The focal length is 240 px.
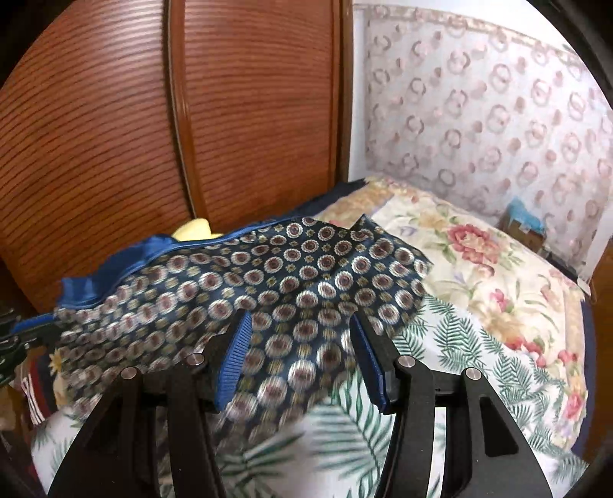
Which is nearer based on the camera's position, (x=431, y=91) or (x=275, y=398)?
(x=275, y=398)

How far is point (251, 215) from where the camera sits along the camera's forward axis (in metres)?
0.843

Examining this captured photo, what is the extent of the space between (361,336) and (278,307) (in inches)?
2.96

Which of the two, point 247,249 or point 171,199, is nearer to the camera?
point 247,249

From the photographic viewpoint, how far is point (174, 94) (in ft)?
1.450

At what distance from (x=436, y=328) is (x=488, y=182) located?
4.706 feet

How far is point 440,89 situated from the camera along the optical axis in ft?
3.721

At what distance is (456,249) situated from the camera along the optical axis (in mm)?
750

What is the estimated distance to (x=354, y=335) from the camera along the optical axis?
4.02 inches

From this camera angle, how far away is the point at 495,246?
29.77 inches

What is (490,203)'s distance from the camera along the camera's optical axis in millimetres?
1274

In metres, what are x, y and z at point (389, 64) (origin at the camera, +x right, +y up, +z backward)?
(0.678, 1.436, -1.264)

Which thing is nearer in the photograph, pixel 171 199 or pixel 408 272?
pixel 408 272

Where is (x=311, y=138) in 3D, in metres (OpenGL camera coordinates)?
(0.049, 0.472, -0.886)

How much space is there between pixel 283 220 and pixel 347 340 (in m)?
0.129

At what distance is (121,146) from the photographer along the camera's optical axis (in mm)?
432

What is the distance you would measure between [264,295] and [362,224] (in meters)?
0.107

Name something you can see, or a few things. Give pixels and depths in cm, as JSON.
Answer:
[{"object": "bed", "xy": [461, 332], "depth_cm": 45.4}, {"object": "patterned garment", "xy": [291, 291], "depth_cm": 16.7}]
